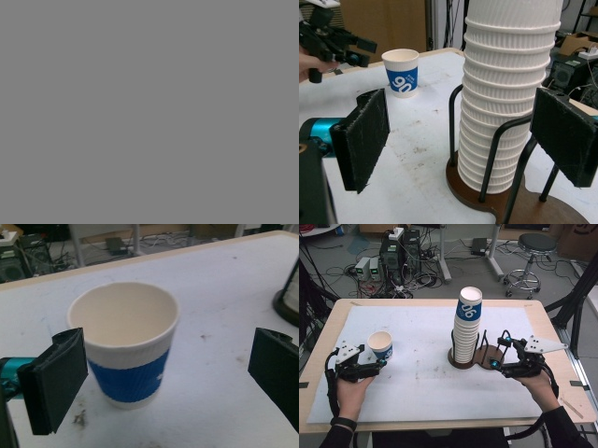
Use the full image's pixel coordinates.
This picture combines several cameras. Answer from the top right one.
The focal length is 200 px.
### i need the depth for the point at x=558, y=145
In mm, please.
86 mm.

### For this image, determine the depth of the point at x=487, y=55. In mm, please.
165 mm.

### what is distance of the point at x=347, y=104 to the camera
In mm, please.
435 mm.

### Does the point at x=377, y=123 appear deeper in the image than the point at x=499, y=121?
No.

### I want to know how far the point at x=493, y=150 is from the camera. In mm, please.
195 mm.

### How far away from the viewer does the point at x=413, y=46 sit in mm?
1994 mm.

